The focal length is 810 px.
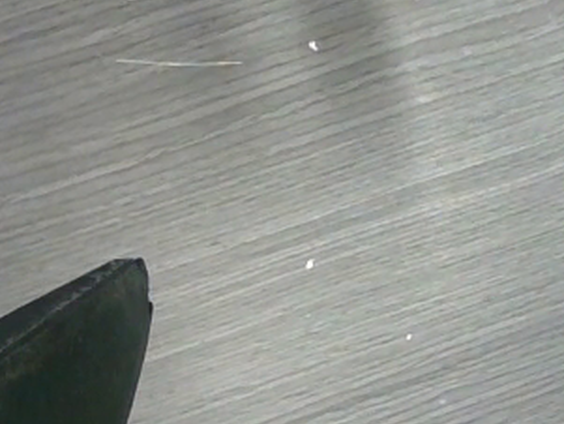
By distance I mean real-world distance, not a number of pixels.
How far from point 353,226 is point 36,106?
10.6 centimetres

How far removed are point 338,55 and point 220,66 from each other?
37mm

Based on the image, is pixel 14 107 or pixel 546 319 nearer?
pixel 14 107

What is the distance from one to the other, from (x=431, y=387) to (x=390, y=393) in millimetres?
15

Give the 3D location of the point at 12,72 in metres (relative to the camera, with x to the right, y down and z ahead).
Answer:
(-0.079, -0.042, 0.253)

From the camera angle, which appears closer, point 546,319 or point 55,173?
point 55,173

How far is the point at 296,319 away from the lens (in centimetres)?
28.3

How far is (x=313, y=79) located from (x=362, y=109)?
1.9cm

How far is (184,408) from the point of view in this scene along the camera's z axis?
0.955 feet

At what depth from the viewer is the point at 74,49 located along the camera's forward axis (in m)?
0.252

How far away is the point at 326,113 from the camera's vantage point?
0.857 ft

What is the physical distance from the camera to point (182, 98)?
258mm

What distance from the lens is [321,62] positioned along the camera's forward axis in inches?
10.07

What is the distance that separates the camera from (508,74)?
259 millimetres

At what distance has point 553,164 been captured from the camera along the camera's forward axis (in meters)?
0.270

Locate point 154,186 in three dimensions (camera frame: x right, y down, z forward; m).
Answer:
(-0.039, -0.008, 0.266)

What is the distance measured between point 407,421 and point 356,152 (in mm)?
104

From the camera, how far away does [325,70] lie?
0.843 feet

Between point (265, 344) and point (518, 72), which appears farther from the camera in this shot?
point (265, 344)

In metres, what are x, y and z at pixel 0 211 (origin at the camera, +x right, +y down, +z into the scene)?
(-0.086, -0.001, 0.266)

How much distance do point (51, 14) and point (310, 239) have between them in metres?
0.106
